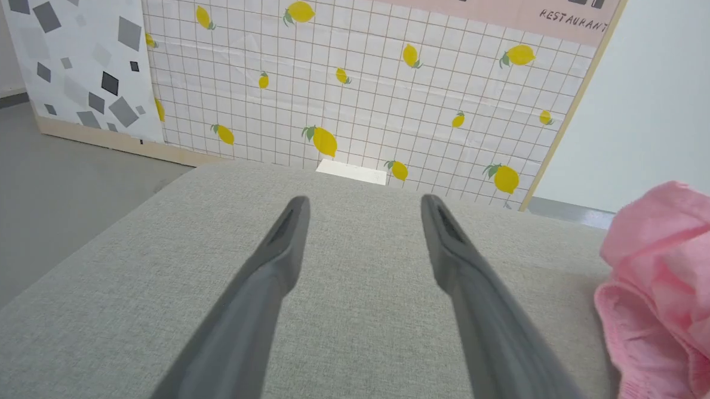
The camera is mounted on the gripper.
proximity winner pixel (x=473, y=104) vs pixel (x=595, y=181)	Pixel (x=473, y=104).
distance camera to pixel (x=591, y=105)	92.1 centimeters.
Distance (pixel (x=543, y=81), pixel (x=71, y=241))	130.9 centimeters.
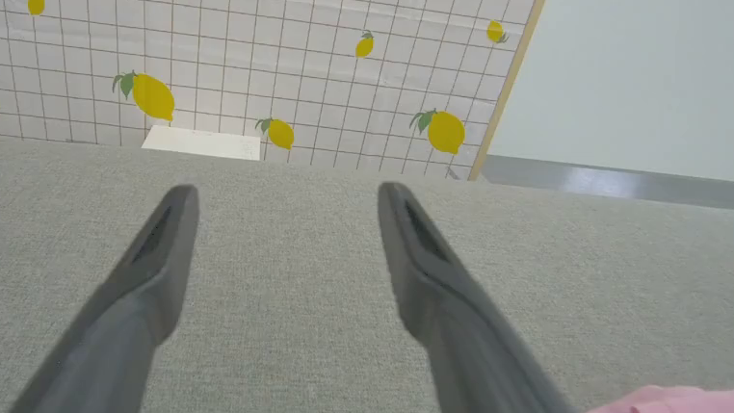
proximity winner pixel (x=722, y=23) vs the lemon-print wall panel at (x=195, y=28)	The lemon-print wall panel at (x=195, y=28).
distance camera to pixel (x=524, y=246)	39.0 centimeters.
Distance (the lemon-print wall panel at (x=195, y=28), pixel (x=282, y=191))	55.2 centimeters.
